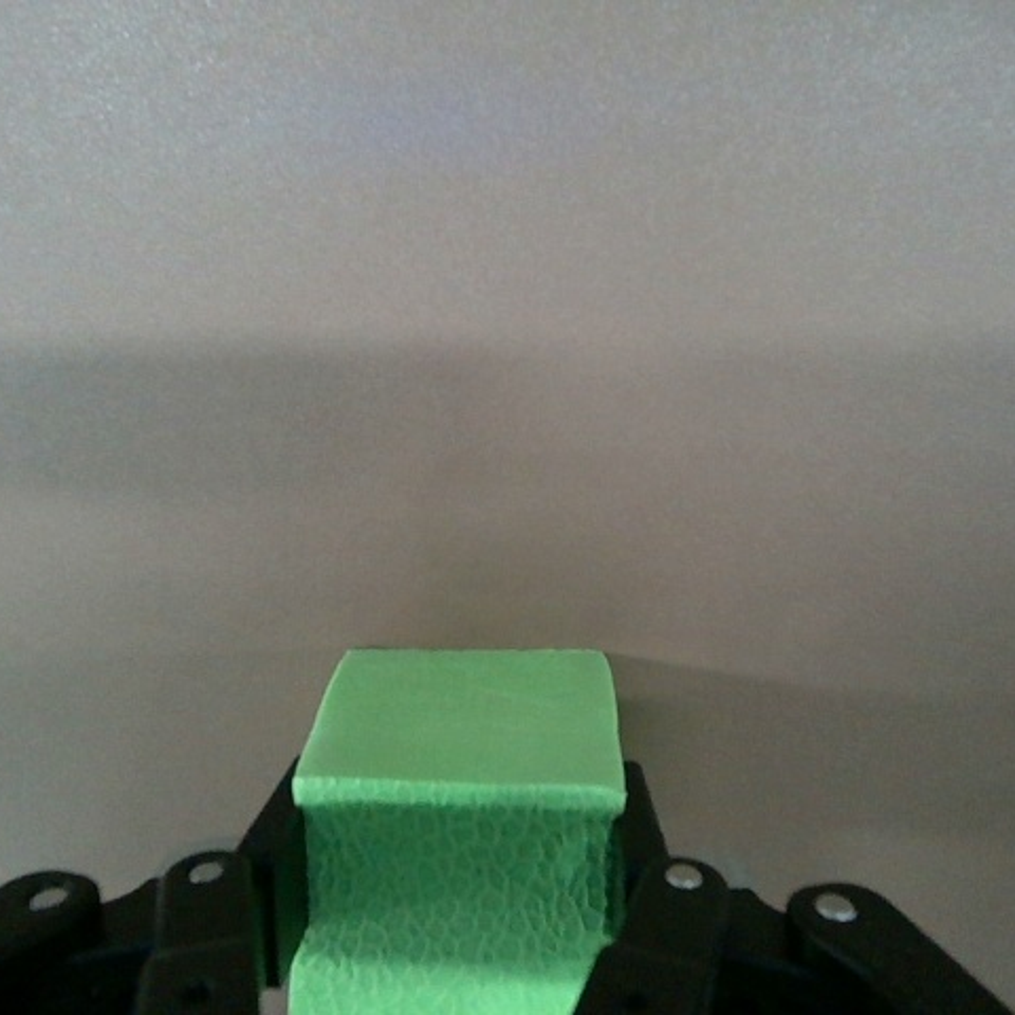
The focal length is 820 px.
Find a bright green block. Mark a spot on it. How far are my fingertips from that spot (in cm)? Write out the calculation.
Where the fingertips would meet: at (466, 826), depth: about 16.4 cm
Bright green block: at (462, 772), depth: about 13.0 cm
Ahead = object depth - fingertip depth = 13.0 - 16.4 = -3.4 cm
Right of the fingertips: about 0.1 cm
Down from the fingertips: about -2.2 cm
Distance = sqrt(ahead^2 + right^2 + down^2) = sqrt((-3.4)^2 + 0.1^2 + (-2.2)^2) = 4.1 cm
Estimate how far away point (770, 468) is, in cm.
16.1
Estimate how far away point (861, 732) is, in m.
0.179
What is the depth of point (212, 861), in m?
0.117
